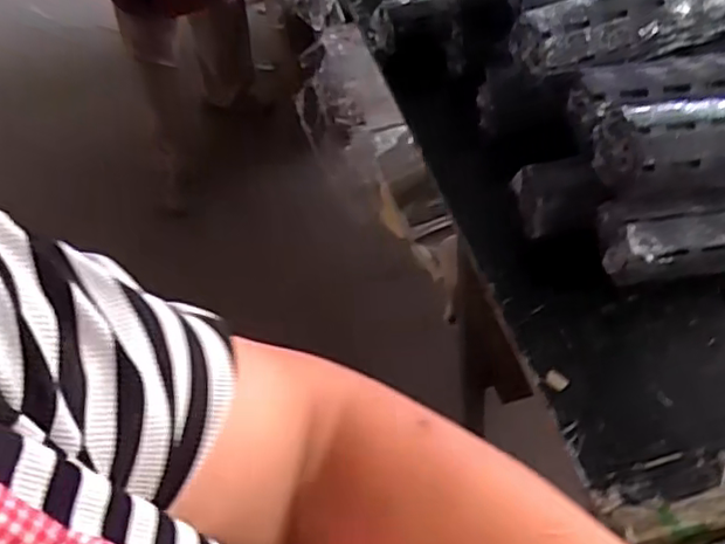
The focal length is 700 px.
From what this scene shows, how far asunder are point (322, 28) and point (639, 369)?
63.39 inches

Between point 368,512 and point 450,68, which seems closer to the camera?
point 368,512

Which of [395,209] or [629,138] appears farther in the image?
[395,209]

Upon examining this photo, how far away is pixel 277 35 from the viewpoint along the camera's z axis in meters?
2.170

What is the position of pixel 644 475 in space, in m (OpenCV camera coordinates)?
(0.221, 0.159, 0.527)

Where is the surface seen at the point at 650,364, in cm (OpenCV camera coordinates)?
(25.3, 8.1, 59.1)

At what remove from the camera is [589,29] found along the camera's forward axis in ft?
2.318

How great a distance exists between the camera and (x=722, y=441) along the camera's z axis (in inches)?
21.14

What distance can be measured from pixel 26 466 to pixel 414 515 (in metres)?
0.161

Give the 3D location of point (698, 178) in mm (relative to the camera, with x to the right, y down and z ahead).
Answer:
(308, -86, 608)

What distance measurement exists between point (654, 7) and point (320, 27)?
1.375 meters

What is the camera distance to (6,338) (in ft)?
0.715

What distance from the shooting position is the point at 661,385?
1.894 feet

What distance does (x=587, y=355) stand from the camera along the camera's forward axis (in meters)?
0.599

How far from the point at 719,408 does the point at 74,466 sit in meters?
0.514

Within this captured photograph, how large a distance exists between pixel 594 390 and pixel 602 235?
0.154 meters

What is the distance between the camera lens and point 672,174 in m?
0.607

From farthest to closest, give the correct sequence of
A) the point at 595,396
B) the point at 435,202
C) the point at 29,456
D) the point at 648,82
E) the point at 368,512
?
1. the point at 435,202
2. the point at 648,82
3. the point at 595,396
4. the point at 368,512
5. the point at 29,456

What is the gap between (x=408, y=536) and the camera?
314 millimetres

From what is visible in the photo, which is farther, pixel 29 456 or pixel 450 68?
pixel 450 68

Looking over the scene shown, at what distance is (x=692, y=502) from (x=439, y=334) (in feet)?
2.590

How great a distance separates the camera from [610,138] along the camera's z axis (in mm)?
651

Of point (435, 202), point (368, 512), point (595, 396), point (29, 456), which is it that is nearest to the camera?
point (29, 456)
